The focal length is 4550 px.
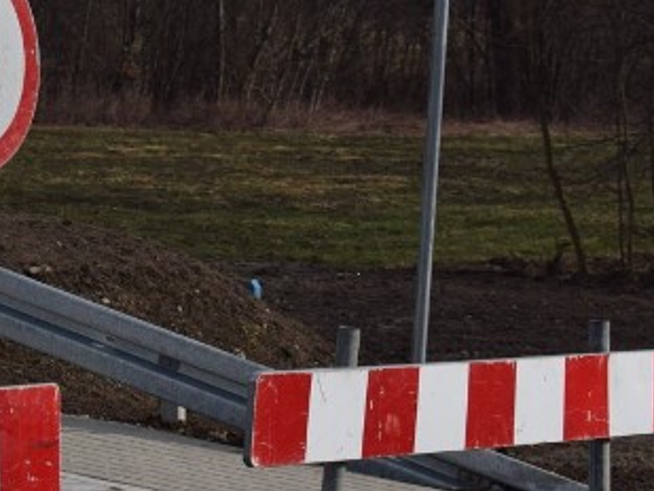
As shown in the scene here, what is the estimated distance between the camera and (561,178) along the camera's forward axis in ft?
148

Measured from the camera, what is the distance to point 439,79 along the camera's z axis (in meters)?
19.9

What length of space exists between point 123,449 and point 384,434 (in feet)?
35.2

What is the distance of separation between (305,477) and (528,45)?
19.7 meters

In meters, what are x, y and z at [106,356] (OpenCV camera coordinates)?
(-1.19, 0.60, 24.67)

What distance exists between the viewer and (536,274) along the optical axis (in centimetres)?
4482

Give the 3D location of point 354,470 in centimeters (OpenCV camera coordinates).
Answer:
(15, 119, 2407)

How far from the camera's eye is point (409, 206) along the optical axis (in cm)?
5849

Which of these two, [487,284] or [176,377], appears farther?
[487,284]

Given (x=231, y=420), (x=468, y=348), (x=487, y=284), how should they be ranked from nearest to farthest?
(x=231, y=420) < (x=468, y=348) < (x=487, y=284)

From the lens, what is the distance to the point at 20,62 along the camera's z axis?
11948mm

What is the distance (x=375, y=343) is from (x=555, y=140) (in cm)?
1840

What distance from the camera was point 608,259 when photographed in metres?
45.9

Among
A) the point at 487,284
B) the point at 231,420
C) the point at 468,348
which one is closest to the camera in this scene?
the point at 231,420

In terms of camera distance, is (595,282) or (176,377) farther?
(595,282)

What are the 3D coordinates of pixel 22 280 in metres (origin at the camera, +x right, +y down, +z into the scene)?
(-1.69, 0.19, 25.28)

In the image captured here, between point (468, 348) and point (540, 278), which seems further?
point (540, 278)

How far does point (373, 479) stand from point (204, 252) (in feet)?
68.8

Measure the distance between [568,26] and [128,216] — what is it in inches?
335

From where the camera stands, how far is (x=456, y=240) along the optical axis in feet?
172

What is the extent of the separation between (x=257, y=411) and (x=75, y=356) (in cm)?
1229

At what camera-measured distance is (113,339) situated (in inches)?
979

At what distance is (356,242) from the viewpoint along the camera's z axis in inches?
1913
